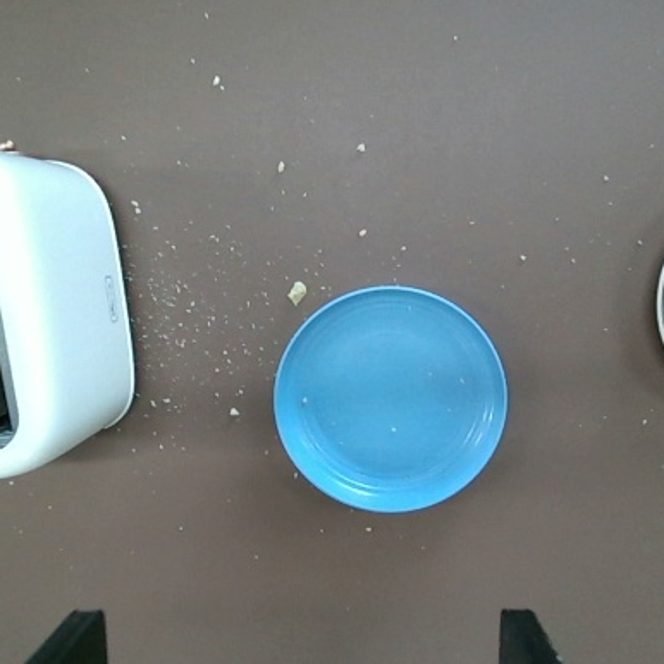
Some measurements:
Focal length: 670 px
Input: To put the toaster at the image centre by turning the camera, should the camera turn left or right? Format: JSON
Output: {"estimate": "left"}
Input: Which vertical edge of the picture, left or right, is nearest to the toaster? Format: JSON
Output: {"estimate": "left"}
